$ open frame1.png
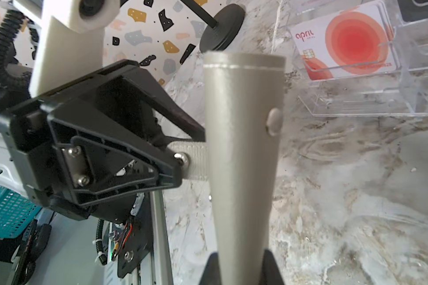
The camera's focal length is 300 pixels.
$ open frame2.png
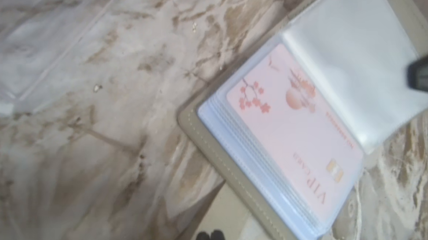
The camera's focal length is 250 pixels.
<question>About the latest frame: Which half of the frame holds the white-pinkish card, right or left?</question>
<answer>Right.</answer>
